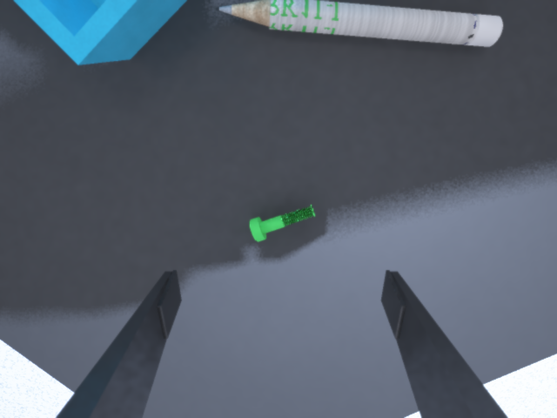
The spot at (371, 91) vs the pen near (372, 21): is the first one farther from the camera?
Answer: Yes
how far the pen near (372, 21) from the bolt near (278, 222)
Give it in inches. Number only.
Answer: 3.6
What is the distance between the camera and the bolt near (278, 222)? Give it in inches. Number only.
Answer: 6.6
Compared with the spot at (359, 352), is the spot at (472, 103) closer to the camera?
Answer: Yes
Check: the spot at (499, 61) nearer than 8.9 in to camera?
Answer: Yes
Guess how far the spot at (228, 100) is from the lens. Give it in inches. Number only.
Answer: 5.9
